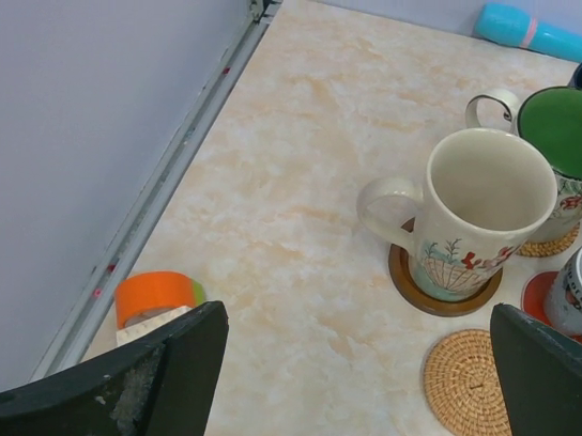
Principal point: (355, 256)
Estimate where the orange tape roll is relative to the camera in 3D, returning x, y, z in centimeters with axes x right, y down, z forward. (-15.8, 3.3, 36.7)
